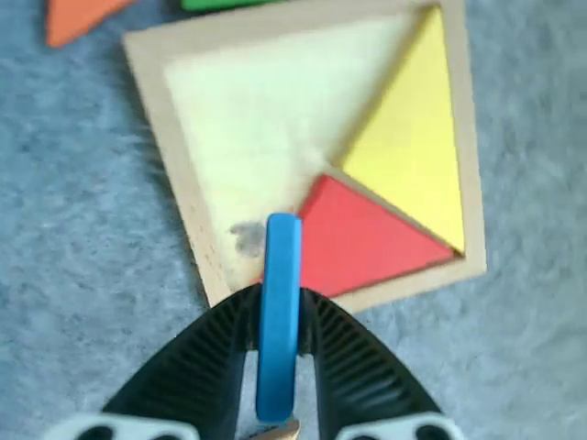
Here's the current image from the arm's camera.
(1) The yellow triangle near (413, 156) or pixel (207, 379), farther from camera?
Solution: the yellow triangle near (413, 156)
